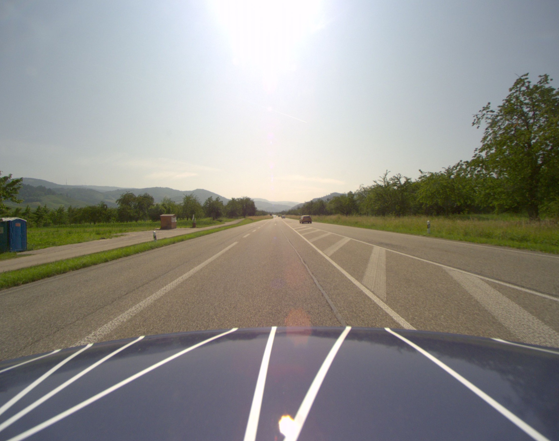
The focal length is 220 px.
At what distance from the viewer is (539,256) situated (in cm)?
784

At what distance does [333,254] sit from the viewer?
8.97 metres

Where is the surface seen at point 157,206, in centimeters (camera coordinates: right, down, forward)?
(-3913, -434, 6915)

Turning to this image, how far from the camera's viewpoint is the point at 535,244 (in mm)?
9768

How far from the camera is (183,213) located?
216ft

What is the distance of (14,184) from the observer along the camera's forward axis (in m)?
11.0

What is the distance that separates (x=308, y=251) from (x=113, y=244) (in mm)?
17988

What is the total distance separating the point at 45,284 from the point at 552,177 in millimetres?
23973

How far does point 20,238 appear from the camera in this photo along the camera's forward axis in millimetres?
13900

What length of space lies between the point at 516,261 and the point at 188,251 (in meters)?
12.6

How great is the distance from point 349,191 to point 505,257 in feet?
185

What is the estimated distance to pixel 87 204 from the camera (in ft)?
211

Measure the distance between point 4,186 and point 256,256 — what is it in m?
13.4

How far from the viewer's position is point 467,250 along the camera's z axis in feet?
30.3

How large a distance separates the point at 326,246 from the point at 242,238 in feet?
23.4

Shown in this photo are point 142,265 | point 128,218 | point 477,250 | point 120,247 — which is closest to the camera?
point 142,265

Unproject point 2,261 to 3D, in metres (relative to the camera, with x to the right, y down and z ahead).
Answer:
(-15.11, 2.21, 11.67)

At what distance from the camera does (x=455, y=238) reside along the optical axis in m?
12.1

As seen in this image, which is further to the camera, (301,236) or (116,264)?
(301,236)

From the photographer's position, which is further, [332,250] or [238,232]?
[238,232]

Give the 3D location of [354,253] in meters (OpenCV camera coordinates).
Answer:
(3.04, 1.34, 9.03)

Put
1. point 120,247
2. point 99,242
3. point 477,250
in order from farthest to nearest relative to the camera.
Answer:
point 99,242 > point 120,247 > point 477,250

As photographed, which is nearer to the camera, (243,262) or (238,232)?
(243,262)
